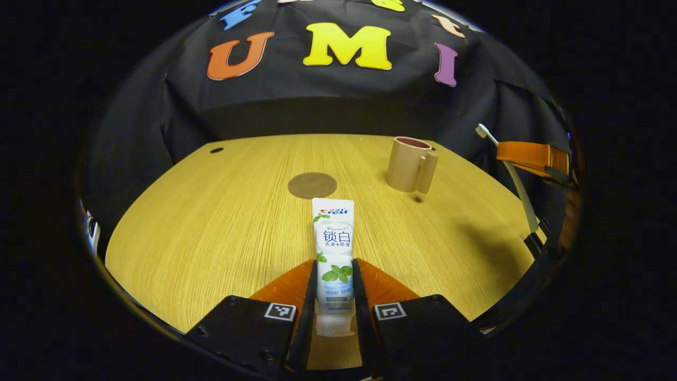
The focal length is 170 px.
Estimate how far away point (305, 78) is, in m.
0.48
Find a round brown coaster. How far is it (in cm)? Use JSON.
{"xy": [312, 184], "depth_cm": 31.6}
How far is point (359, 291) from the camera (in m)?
0.09
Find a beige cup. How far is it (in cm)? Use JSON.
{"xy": [406, 164], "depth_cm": 29.0}
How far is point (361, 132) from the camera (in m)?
0.64
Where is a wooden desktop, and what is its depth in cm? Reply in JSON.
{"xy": [211, 222], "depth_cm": 20.6}
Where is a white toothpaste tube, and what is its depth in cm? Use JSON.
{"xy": [332, 238], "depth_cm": 13.0}
